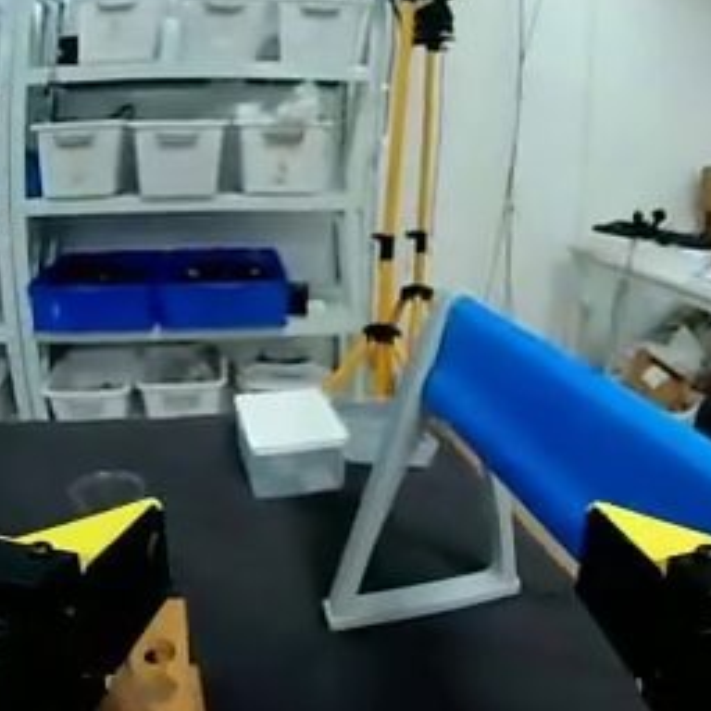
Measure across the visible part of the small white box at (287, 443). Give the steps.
Actual span ≈ 10.5 cm
Edges: (242, 448), (344, 439)
Apparent span = sqrt((344 - 242)^2 + (448 - 439)^2) = 102 px
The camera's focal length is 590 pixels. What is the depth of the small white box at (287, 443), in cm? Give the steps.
Distance from the camera = focal length * actual span / apparent span = 590 * 10.5 / 102 = 60.7 cm
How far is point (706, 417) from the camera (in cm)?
127.3
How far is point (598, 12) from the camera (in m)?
2.549
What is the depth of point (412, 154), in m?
2.411
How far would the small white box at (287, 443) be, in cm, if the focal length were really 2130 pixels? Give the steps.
Distance from the camera = focal length * actual span / apparent span = 2130 * 10.5 / 102 = 219.3 cm
